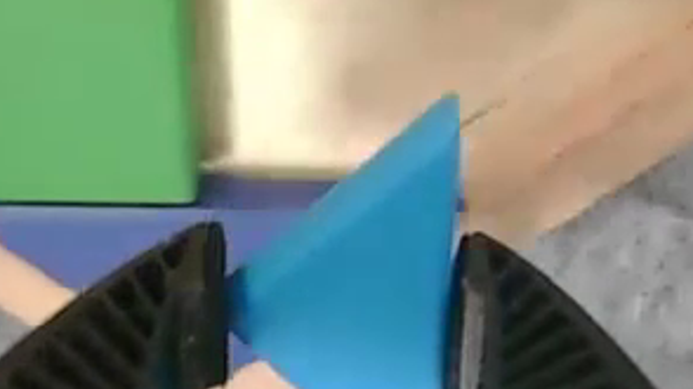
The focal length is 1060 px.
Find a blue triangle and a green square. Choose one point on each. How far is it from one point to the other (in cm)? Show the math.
Blue triangle: at (342, 305), depth ≈ 11.7 cm
Green square: at (38, 69), depth ≈ 12.7 cm
Offset across the image ≈ 4.5 cm
Depth offset = 12.7 - 11.7 = 1.0 cm
Total distance = sqrt(offset across the image^2 + depth offset^2) = sqrt(4.5^2 + 1.0^2) = 4.6 cm
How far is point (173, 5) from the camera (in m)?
0.123
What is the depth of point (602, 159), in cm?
13.6
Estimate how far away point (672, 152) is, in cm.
13.4
